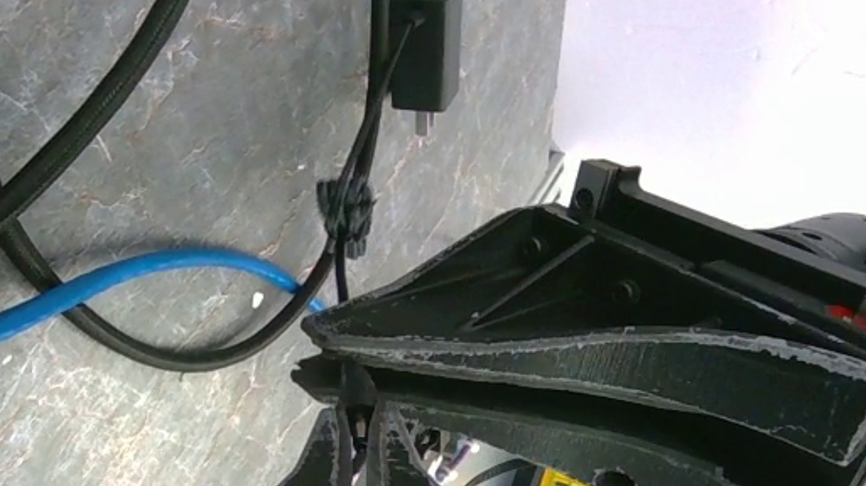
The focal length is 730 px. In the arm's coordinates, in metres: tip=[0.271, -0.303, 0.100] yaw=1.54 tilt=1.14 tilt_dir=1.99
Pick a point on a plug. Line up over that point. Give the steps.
Plug: at (426, 4)
Going straight down, the gripper lands at: (33, 324)
Gap right in the image: about 0.209 m
Gap up in the image: about 0.066 m
Image right, in the arm's axes = (cos(yaw), sin(yaw)) = (cos(1.54), sin(1.54)) = (0.031, 1.000)
Image up, in the arm's axes = (-sin(yaw), cos(yaw)) = (-1.000, 0.031)
Move = gap right * image right + gap up * image up = 0.209 * (0.031, 1.000) + 0.066 * (-1.000, 0.031) = (-0.060, 0.211) m
Target = tip + move = (0.271, -0.303) + (-0.060, 0.211) = (0.211, -0.092) m
Distance to move = sqrt((-0.060)^2 + 0.211^2) = 0.219 m
Lined up before the move (within 0.02 m)? 0.219 >= 0.02, so no
